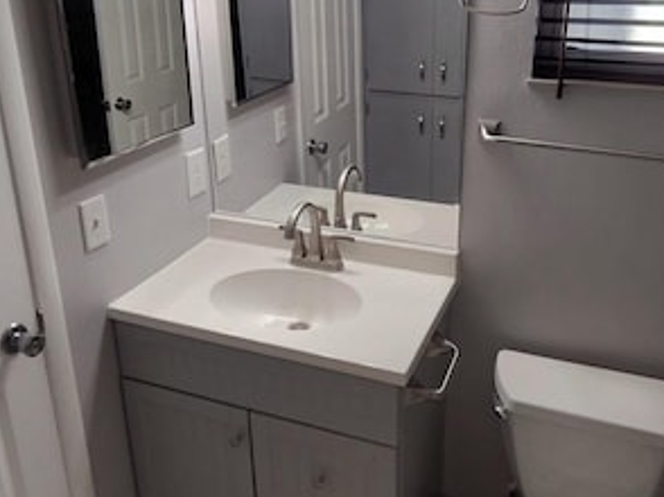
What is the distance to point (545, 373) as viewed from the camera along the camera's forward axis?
5.22 feet

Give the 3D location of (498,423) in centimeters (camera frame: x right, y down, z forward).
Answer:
(47, 48, 183)

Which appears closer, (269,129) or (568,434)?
(568,434)

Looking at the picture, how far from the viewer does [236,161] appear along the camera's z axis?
1.87m

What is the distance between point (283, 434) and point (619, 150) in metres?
1.01

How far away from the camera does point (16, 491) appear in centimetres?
144

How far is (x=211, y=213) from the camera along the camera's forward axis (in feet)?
6.26

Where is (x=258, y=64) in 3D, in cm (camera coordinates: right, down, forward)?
(-20, -52, 174)

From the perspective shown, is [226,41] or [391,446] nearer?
[391,446]

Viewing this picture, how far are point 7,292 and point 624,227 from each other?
1.35 metres

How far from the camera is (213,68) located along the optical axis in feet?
5.74

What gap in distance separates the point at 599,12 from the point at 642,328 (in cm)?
77

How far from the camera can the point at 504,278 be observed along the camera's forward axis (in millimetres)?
1659

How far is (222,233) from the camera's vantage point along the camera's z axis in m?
1.92

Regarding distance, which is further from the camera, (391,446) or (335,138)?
(335,138)

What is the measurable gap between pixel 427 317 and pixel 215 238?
0.72 metres

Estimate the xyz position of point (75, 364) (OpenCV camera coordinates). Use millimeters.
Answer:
(-583, 256, 1522)

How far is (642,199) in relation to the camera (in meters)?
1.45

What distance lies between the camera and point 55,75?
1.30 m

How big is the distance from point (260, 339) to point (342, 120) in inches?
24.6

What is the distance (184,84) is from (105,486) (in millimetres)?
1043
